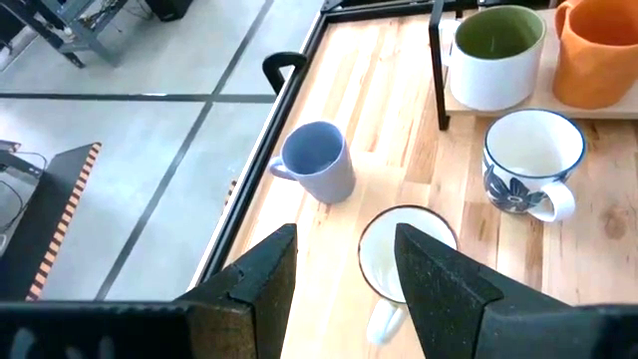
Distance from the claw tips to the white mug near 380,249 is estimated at 21.8 cm.
